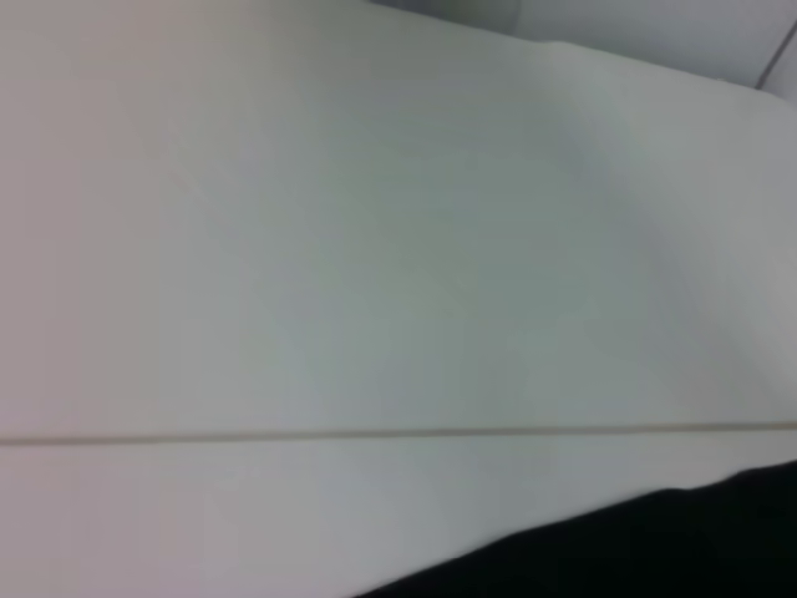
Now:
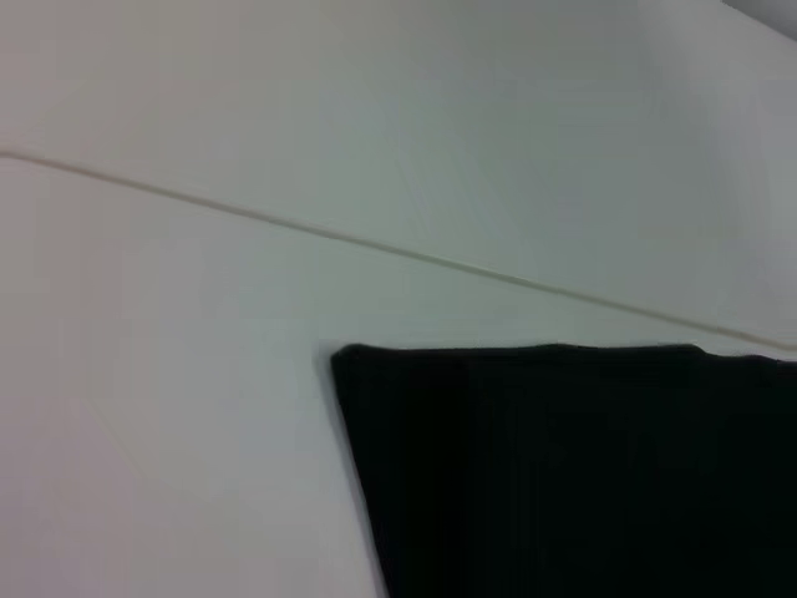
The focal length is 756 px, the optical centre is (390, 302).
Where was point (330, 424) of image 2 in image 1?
out of view
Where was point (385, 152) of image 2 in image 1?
[305, 324]
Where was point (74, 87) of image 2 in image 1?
out of view
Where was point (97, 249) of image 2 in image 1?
out of view
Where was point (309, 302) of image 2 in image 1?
[230, 525]
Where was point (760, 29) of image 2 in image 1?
[689, 81]
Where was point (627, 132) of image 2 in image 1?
[563, 230]
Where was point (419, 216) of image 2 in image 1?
[348, 386]
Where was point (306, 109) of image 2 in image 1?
[216, 299]
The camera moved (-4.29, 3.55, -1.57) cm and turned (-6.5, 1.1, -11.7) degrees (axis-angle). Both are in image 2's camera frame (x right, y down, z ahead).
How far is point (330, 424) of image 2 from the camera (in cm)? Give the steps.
Match in image 1: out of view, so can't triangulate
Depth ≈ 26.4 cm
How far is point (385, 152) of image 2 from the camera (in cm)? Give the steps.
Match in image 1: (305, 324)
Lens distortion: small
Corrected for the turn = (305, 324) rotated by (6.5, -1.1, 11.7) degrees = (296, 219)
Disparity in x = 296 - 385 = -89 px
Pixels from centre = 296 - 390 = -94 px
Depth = (focal length * move right - pixels from centre * move ahead) / disparity = (756 * (-4.29) - (-94) * (-1.57)) / (-89) = (-3243.24 - 147.58) / (-89) = -3390.82 / (-89) = 38.1 cm
